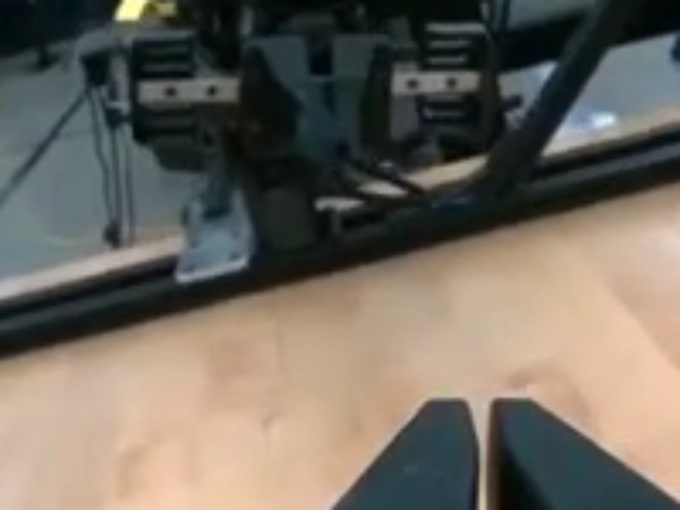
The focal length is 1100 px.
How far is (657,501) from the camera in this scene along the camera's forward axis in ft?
0.265

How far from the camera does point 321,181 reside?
2.475 feet

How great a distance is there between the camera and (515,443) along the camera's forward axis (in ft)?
0.321

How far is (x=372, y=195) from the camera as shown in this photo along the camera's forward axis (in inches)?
30.59

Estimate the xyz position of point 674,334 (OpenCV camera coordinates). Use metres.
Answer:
(0.168, 0.040, 0.546)

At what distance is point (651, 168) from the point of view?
29.50 inches

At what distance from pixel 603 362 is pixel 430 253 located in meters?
0.224

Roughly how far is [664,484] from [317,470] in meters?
0.163

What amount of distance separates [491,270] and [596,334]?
0.414ft

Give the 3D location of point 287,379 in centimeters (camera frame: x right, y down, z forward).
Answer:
(-2.9, 7.0, 61.8)

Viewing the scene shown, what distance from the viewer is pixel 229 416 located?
1.937 feet

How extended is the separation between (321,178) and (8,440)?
26.5 centimetres

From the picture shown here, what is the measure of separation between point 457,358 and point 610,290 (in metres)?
0.099

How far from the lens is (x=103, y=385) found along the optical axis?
0.676 meters

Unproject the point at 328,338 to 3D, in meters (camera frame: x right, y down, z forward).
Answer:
(-0.006, 0.049, 0.654)

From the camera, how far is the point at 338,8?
22.11 inches

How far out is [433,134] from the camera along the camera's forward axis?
0.583 meters
